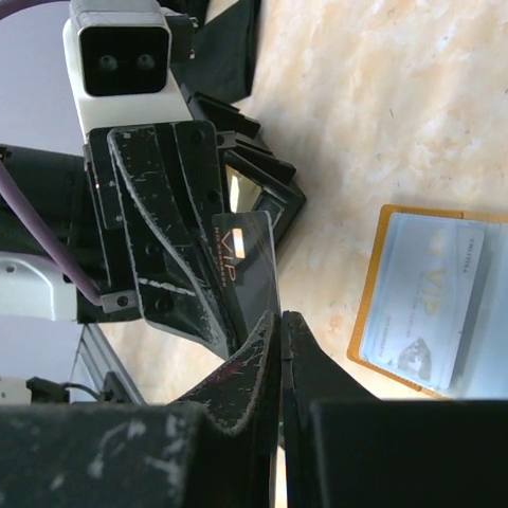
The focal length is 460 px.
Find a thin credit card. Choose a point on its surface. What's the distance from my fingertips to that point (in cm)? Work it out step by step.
Where the fingertips would meet: pixel (284, 320), depth ≈ 14.9 cm
Thin credit card: pixel (432, 246), depth ≈ 26.0 cm
Ahead = object depth - fingertip depth = 26.0 - 14.9 = 11.1 cm
Right of the fingertips ≈ 8.1 cm
Down from the fingertips ≈ -2.7 cm
Straight-line distance = sqrt(ahead^2 + right^2 + down^2) = sqrt(11.1^2 + 8.1^2 + (-2.7)^2) = 14.0 cm
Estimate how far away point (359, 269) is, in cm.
31.6
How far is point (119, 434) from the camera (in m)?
0.032
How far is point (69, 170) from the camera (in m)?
0.287
